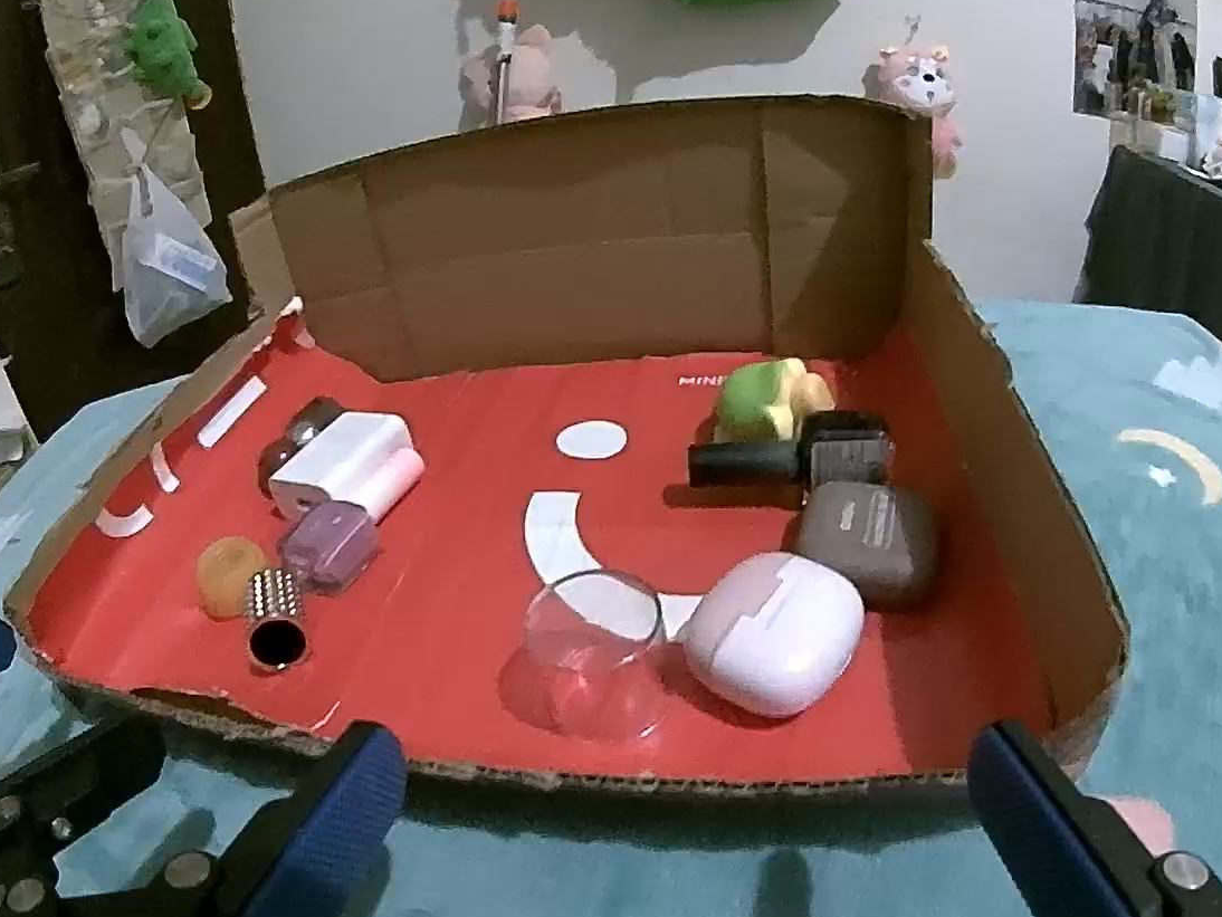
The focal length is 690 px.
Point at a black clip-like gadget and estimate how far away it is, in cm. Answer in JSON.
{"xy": [794, 452], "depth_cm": 24.9}
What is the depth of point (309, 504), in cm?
27.0
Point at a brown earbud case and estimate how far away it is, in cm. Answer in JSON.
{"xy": [868, 541], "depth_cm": 21.8}
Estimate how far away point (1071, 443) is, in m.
0.290
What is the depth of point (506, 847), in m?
0.168
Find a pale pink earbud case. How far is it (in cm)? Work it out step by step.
Location: (775, 632)
Endpoints: (713, 588), (838, 678)
Size in the image = √((838 - 713)² + (678 - 588)²) = 154 px
Physical size ≈ 4.5 cm
Depth = focal length × physical size / size in the image = 690 × 4.5 / 154 = 20.2 cm
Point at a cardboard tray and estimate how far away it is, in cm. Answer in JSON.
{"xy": [1005, 471], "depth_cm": 18.7}
